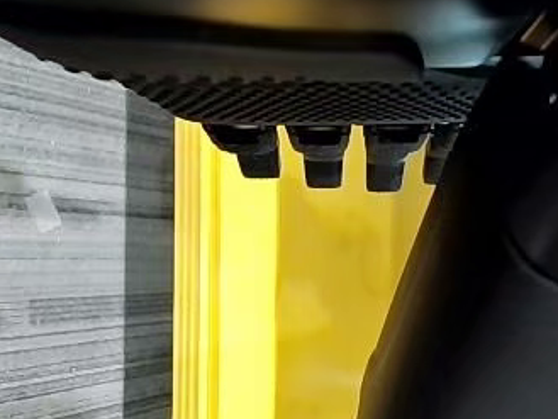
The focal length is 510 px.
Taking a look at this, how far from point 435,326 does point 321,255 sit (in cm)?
51.3

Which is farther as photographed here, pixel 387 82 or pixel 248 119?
pixel 248 119

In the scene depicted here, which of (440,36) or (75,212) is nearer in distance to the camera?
(440,36)

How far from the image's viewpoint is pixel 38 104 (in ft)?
1.927

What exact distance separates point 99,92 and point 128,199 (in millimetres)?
125

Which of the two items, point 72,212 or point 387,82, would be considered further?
point 72,212

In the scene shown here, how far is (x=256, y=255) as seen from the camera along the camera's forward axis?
0.537 metres

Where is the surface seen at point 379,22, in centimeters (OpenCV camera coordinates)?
(1.5, -2.7, 7.5)

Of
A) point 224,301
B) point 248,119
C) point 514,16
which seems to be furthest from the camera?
point 224,301

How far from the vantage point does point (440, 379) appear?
8.5 cm

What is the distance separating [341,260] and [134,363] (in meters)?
0.285

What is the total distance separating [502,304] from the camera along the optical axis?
0.076m

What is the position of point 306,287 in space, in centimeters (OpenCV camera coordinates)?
(3.2, 9.0, 58.3)

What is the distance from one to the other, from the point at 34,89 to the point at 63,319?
0.247 m

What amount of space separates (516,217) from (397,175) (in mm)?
120

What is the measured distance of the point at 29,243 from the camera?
1.920ft

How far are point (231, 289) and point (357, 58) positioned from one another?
0.453 m

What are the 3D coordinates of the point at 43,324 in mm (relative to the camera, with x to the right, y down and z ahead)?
(-248, 125, 596)

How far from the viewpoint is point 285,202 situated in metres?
0.562

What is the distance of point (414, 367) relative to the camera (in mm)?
90

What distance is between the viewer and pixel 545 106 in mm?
72

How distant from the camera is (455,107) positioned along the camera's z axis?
10.5 cm

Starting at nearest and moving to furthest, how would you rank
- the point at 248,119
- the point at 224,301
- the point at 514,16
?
the point at 514,16 → the point at 248,119 → the point at 224,301
